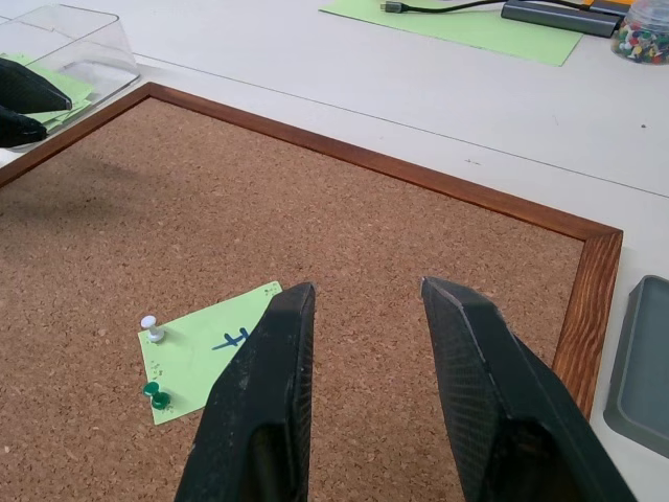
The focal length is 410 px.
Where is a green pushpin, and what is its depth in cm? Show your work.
Position in the image: (159, 397)
Opposite edges: (145, 385), (166, 406)
Span in the image = sqrt((166 - 145)**2 + (406 - 385)**2) = 30 px
Real span ~ 1.4 cm
Distance from the camera = focal length * real span / span in the image = 410 * 1.4 / 30 = 19.1 cm
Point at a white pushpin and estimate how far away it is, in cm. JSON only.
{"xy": [157, 334], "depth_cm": 20.2}
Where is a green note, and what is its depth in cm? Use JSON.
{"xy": [477, 28], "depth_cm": 45.1}
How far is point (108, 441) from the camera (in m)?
0.174
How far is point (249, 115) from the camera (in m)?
0.329
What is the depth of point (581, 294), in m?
0.219
